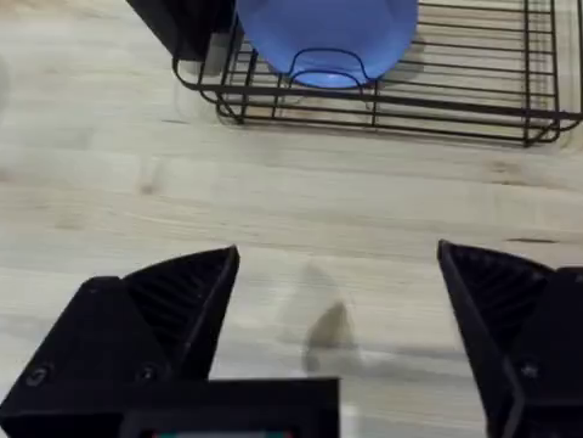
Prompt: Estimate how far from the lens the rack near (471, 84) is.
Response: I'd estimate 487 mm.

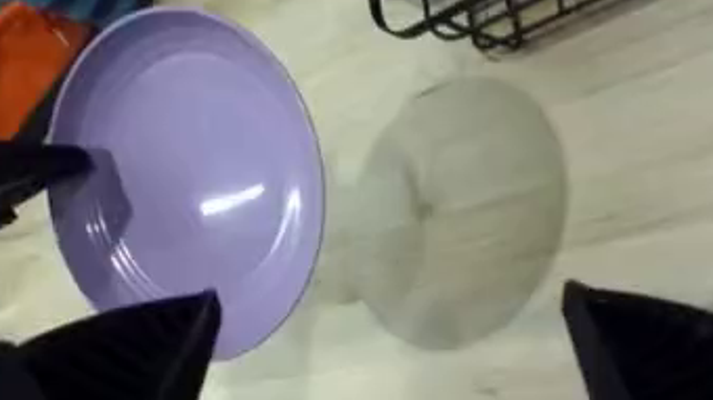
Prompt: Estimate how far from the lens the plate near (193, 179) is.
Response: I'd estimate 404 mm.

